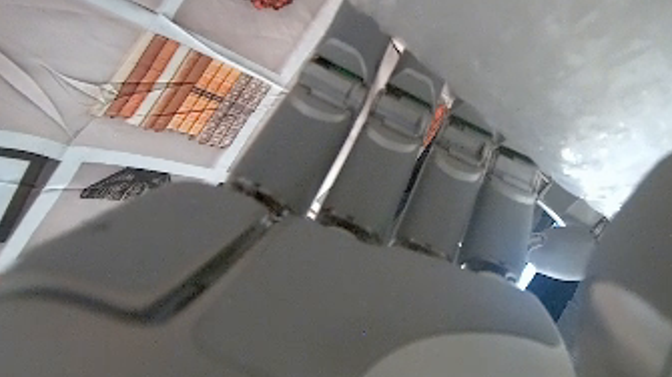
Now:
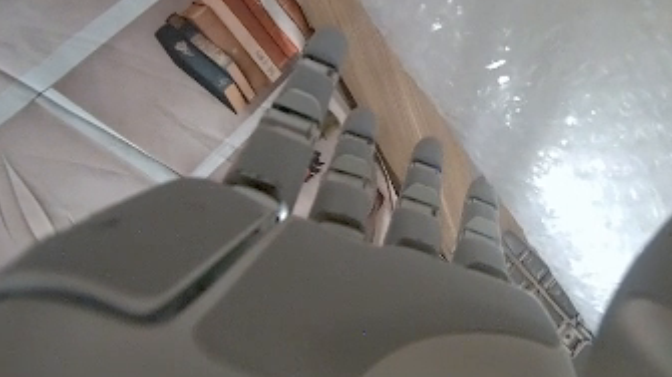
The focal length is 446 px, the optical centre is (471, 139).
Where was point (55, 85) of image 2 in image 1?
out of view
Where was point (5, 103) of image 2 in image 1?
out of view
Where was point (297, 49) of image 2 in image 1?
out of view
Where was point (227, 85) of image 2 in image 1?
out of view
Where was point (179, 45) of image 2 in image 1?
out of view
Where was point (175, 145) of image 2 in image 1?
out of view
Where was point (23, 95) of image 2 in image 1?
out of view
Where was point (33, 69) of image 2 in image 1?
out of view
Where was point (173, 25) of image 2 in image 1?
out of view
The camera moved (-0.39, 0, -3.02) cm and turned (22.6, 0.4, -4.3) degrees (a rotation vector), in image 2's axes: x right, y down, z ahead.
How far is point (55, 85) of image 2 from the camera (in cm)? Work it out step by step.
In image 1: out of view, so can't triangulate
Estimated depth ≈ 40.2 cm
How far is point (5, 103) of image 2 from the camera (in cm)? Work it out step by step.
In image 1: out of view, so can't triangulate
Estimated depth ≈ 38.1 cm
